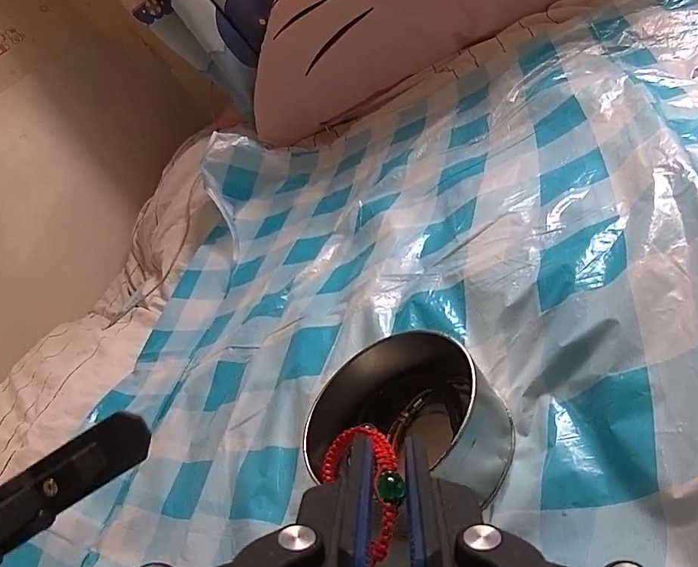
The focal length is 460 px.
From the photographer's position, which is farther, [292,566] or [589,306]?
[589,306]

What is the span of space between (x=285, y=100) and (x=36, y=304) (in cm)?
63.7

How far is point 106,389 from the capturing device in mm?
517

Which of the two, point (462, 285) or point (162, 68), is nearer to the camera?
point (462, 285)

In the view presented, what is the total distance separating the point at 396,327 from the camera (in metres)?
0.32

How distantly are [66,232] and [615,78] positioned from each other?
1000 millimetres

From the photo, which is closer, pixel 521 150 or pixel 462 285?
pixel 462 285

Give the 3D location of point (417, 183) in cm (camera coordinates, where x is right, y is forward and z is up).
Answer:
(7.4, 50.8, 11.3)

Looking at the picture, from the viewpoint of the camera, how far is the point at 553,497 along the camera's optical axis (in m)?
0.16

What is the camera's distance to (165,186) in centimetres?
89.8

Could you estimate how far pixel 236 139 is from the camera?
0.78m

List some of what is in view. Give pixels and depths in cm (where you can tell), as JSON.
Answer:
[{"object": "tin", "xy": [410, 397], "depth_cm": 26.1}, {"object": "bracelet", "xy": [392, 486]}]

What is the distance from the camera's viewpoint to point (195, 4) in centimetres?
82.7

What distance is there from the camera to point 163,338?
58.0cm

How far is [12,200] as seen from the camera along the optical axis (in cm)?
78.7

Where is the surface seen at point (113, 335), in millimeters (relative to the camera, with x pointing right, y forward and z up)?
(-353, 624, -68)

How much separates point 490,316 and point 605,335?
0.09m

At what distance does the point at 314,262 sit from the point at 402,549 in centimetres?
36.3
